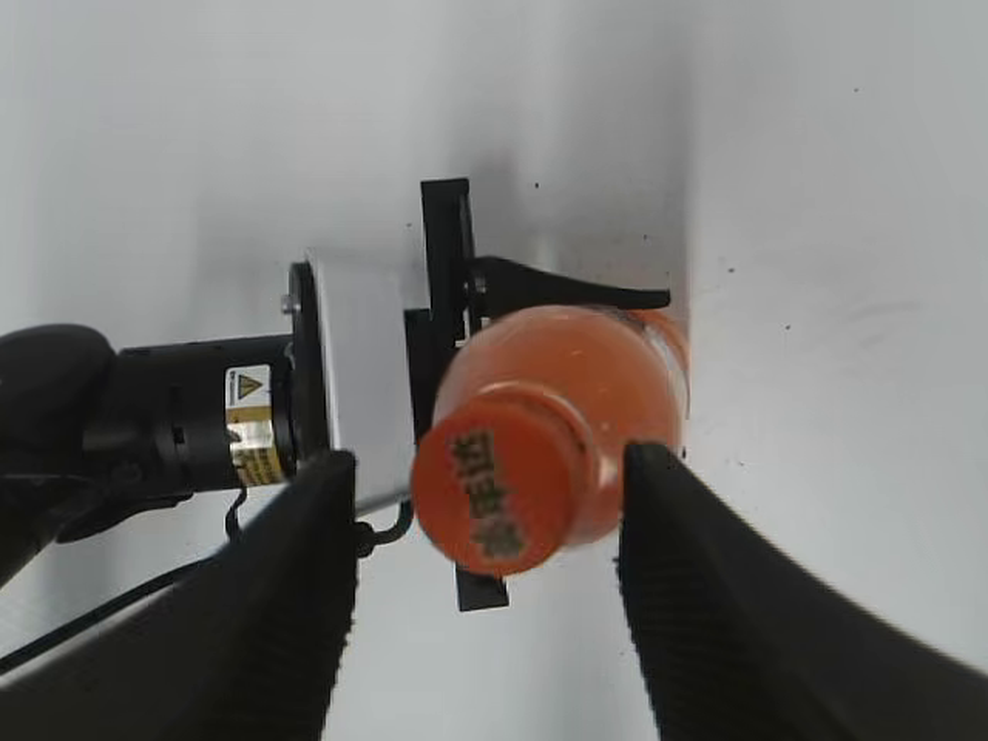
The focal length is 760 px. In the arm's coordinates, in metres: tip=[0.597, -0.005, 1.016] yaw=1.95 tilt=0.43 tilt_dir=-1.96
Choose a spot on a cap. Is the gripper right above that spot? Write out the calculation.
Cap: at (504, 496)
Going straight down, the gripper lands at: (490, 500)
Gap right in the picture: about 0.003 m
Gap up in the picture: about 0.001 m
Picture right, in the arm's axes = (cos(yaw), sin(yaw)) = (cos(1.95), sin(1.95)) = (-0.370, 0.929)
Picture up, in the arm's axes = (-sin(yaw), cos(yaw)) = (-0.929, -0.370)
Move = gap right * picture right + gap up * picture up = 0.003 * (-0.370, 0.929) + 0.001 * (-0.929, -0.370) = (-0.002, 0.002) m
New position = tip + move = (0.597, -0.005) + (-0.002, 0.002) = (0.595, -0.003) m
Distance to move = sqrt((-0.002)^2 + 0.002^2) = 0.003 m
Lined up (within 0.02 m)? 0.003 < 0.02, so yes
